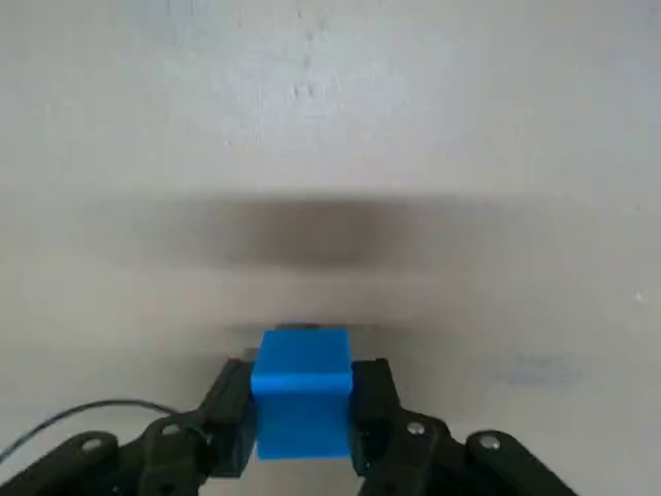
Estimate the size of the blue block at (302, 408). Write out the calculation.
Physical size: about 4.4 cm
Opposite edges: (302, 330), (302, 457)
Size in the image = 457 - 330 = 127 px
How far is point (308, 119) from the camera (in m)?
0.155
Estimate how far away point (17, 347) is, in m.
0.179
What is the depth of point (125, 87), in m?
0.152
